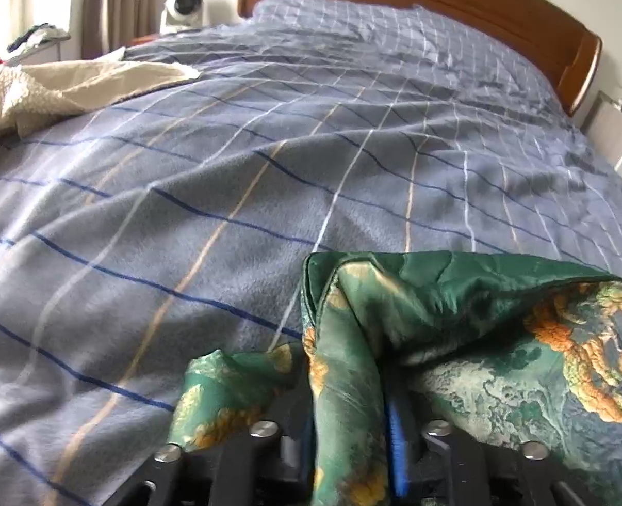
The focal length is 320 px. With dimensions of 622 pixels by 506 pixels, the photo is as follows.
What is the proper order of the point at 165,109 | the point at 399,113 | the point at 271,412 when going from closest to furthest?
the point at 271,412 < the point at 165,109 < the point at 399,113

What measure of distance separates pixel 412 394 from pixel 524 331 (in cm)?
6.6

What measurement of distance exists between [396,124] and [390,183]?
12.5 cm

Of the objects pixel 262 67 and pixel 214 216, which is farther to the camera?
pixel 262 67

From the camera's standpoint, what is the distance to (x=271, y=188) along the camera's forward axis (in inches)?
6.98

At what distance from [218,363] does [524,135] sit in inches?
25.07

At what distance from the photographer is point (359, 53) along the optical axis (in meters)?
0.676

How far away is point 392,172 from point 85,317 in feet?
0.699

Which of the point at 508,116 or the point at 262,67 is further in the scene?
the point at 508,116

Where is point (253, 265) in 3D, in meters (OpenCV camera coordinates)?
(-0.026, 0.005, 0.142)

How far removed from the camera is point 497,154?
344mm

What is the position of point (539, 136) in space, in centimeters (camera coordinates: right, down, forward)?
(46.9, -26.6, 51.3)

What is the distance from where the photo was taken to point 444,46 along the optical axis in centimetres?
89.0

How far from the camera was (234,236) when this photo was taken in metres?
0.153

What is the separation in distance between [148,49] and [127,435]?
1.988ft

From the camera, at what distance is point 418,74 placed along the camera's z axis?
62.6cm

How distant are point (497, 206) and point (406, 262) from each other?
178mm

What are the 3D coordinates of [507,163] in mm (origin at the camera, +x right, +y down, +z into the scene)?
(226, -112, 313)

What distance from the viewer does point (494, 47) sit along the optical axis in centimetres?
89.0

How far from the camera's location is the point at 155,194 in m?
0.159

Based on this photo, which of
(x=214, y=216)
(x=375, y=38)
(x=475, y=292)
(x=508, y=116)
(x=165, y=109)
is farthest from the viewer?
(x=375, y=38)

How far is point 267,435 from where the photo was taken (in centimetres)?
7.1

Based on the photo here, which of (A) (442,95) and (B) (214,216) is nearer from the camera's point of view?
(B) (214,216)
